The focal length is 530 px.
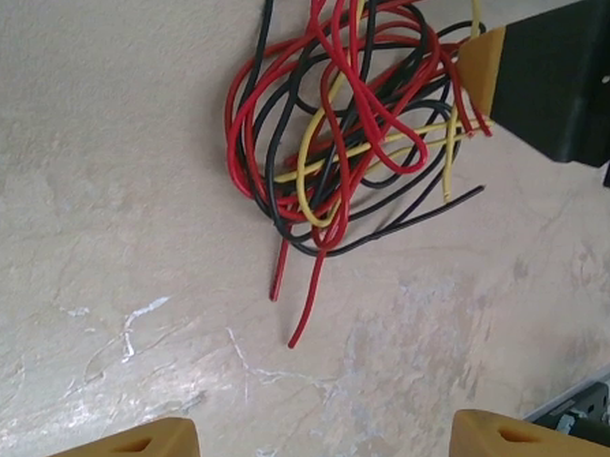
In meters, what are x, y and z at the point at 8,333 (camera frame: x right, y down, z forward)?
(-0.098, 0.035, 0.176)

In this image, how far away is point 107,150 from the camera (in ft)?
0.637

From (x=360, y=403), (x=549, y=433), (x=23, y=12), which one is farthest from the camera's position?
(x=360, y=403)

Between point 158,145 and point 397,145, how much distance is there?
139 mm

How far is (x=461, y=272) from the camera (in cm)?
34.9

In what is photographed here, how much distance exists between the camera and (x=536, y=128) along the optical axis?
20.5 centimetres

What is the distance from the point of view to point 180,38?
210mm

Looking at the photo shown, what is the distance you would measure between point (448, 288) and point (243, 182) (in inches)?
7.10

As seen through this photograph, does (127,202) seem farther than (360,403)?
No

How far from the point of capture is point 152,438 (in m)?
0.081

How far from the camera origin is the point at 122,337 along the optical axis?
202mm

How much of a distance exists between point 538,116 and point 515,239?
0.208m

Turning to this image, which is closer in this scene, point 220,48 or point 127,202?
point 127,202

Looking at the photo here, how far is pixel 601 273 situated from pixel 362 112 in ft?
1.333

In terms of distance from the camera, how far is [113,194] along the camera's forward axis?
197 millimetres

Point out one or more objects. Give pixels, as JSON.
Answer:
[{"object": "cables", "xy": [347, 123]}]

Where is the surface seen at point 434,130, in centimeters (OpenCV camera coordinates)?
(7.6, -5.7, 31.2)

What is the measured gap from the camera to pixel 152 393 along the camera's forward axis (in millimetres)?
211
